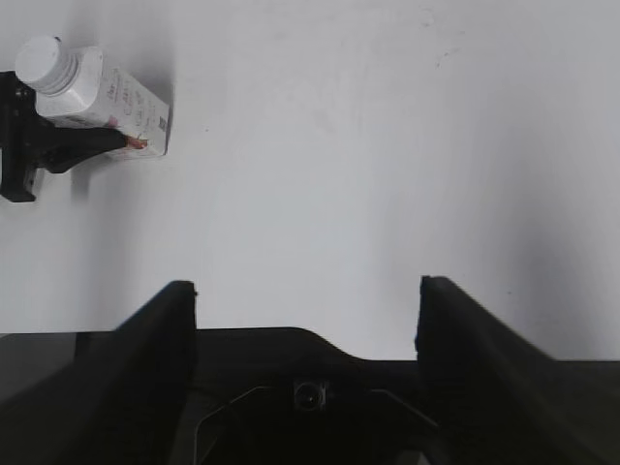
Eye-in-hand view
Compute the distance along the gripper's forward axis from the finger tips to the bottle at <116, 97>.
Close to 27.8 centimetres.
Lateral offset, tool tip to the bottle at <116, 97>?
Roughly 14.2 centimetres left for the bottle at <116, 97>.
